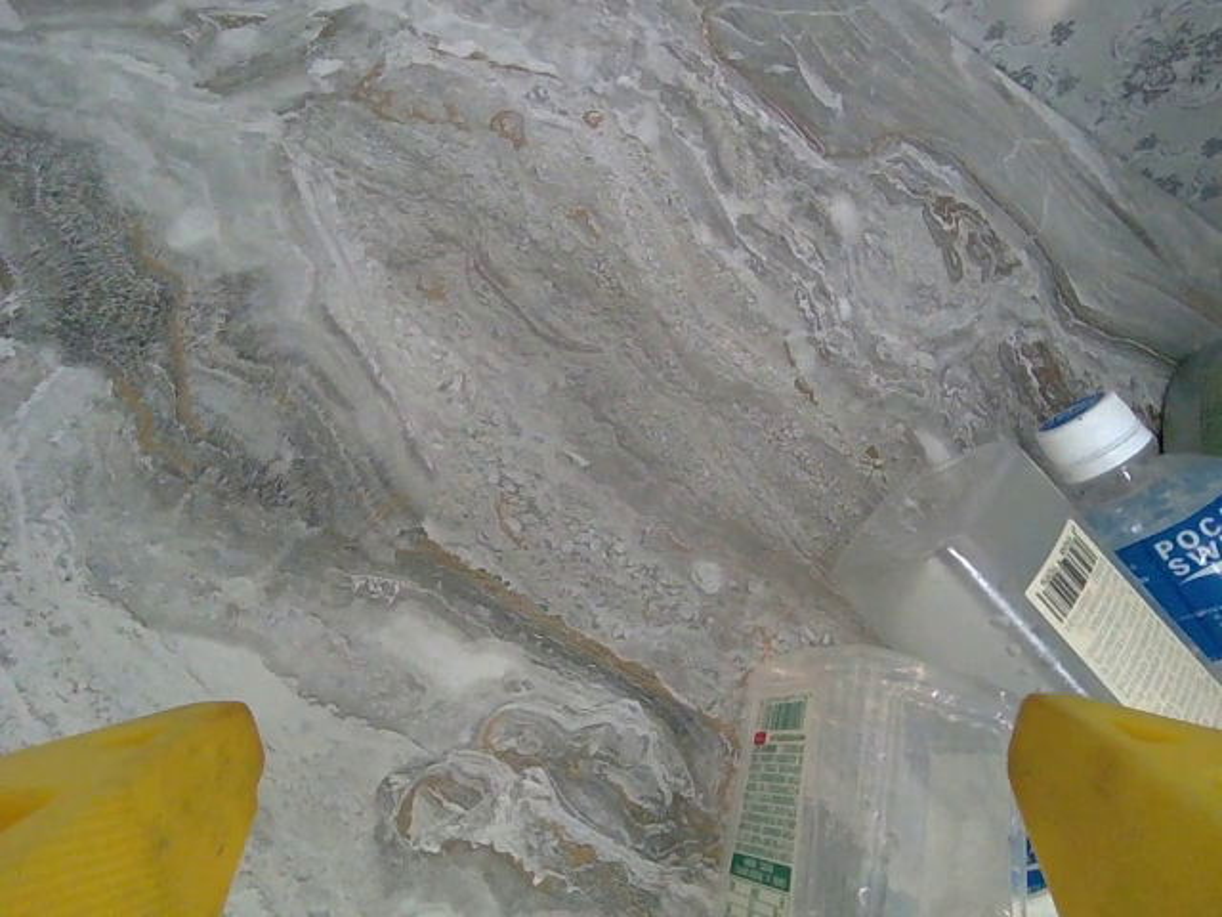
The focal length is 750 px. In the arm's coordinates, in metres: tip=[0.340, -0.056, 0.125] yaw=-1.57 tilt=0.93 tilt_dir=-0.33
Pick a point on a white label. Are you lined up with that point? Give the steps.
White label: pixel (1083, 597)
Where the gripper would land, going straight down: (457, 763)
Error right in the image ≈ 0.153 m
Error up in the image ≈ 0.042 m
Image right, in the arm's axes = (cos(yaw), sin(yaw)) = (cos(-1.57), sin(-1.57)) = (0.001, -1.000)
Image up, in the arm's axes = (-sin(yaw), cos(yaw)) = (1.000, 0.001)
Move = error right × image right + error up × image up = 0.153 × (0.001, -1.000) + 0.042 × (1.000, 0.001) = (0.042, -0.153) m
New position = tip + move = (0.340, -0.056) + (0.042, -0.153) = (0.382, -0.209) m
Length of the move = √(0.042² + (-0.153)²) = 0.159 m
Lined up (within 0.02 m)? 0.159 ≥ 0.02, so no
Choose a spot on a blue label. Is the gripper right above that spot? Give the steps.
Blue label: pixel (1177, 562)
Where the gripper would land, going straight down: (457, 763)
Error right in the image ≈ 0.215 m
Error up in the image ≈ 0.061 m
Image right, in the arm's axes = (cos(yaw), sin(yaw)) = (cos(-1.57), sin(-1.57)) = (0.001, -1.000)
Image up, in the arm's axes = (-sin(yaw), cos(yaw)) = (1.000, 0.001)
Move = error right × image right + error up × image up = 0.215 × (0.001, -1.000) + 0.061 × (1.000, 0.001) = (0.061, -0.215) m
New position = tip + move = (0.340, -0.056) + (0.061, -0.215) = (0.401, -0.271) m
Length of the move = √(0.061² + (-0.215)²) = 0.223 m
Lined up (within 0.02 m)? 0.223 ≥ 0.02, so no
